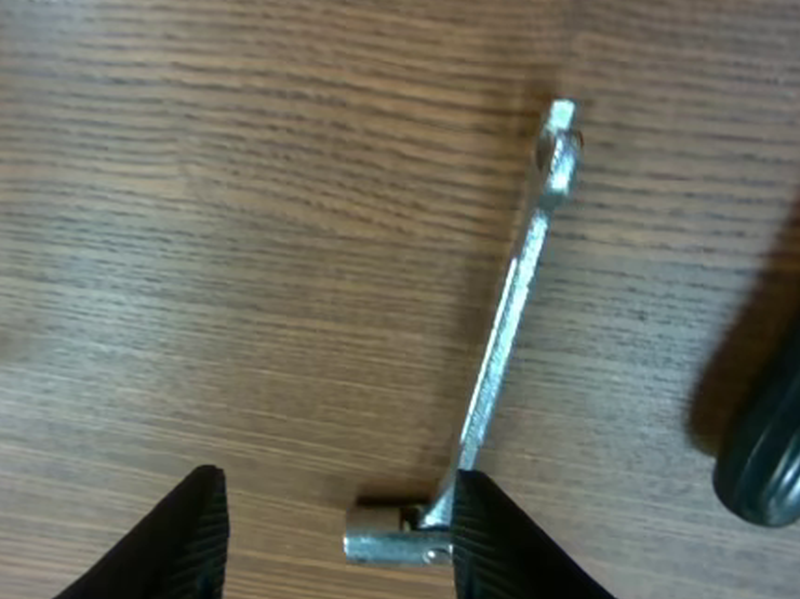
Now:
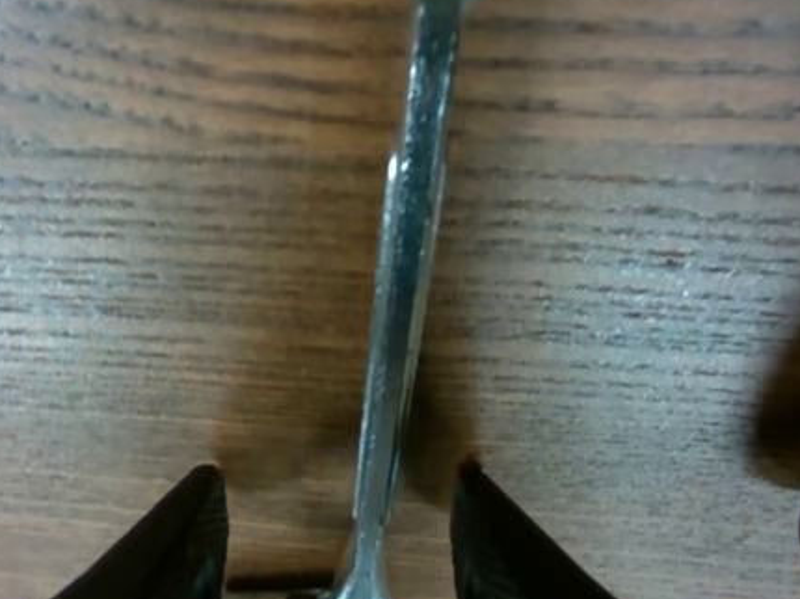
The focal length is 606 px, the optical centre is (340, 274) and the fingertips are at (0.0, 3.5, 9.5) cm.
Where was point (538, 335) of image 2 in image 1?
[568, 350]
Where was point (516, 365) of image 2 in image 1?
[555, 366]
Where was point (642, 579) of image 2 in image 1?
[624, 517]
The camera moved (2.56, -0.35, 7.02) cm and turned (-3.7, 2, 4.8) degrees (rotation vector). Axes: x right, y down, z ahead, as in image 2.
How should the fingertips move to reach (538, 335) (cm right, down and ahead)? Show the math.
In image 1: (568, 350)
Lens distortion: small
With the camera's turn undone = (568, 350) rotated by (3.7, -2, -4.8) degrees = (547, 292)
Disparity in y = 292 - 335 = -43 px
Pixels from centre = 292 - 274 = 18 px
Depth = (focal length * move down - pixels from centre * move ahead) / disparity = (606 * (-0.35) - 18 * 7.02) / (-43) = (-212.1 - 126.36) / (-43) = -338.46 / (-43) = 7.9 cm
Right of the camera = (x - centre x) * depth / focal length = (538 - 340) * 7.9 / 606 = 2.6 cm
Down from the camera = (y - centre y) * depth / focal length = (335 - 274) * 7.9 / 606 = 0.8 cm
Offset = (right, down, depth) - fingertips = (2.6, 0.8, 7.9) - (0.0, 3.5, 9.5) = (2.6, -2.7, -1.6) cm
Between the fingers? no
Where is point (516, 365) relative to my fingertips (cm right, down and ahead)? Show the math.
In image 1: (555, 366)
Lens distortion: small
With the camera's turn undone = (555, 366) rotated by (3.7, -2, -4.8) degrees = (535, 308)
Disparity in y = 308 - 365 = -57 px
Pixels from centre = 308 - 274 = 34 px
Depth = (focal length * move down - pixels from centre * move ahead) / disparity = (606 * (-0.35) - 34 * 7.02) / (-57) = (-212.1 - 238.68) / (-57) = -450.78 / (-57) = 7.9 cm
Right of the camera = (x - centre x) * depth / focal length = (516 - 340) * 7.9 / 606 = 2.3 cm
Down from the camera = (y - centre y) * depth / focal length = (365 - 274) * 7.9 / 606 = 1.2 cm
Offset = (right, down, depth) - fingertips = (2.3, 1.2, 7.9) - (0.0, 3.5, 9.5) = (2.3, -2.3, -1.6) cm
Between the fingers? no
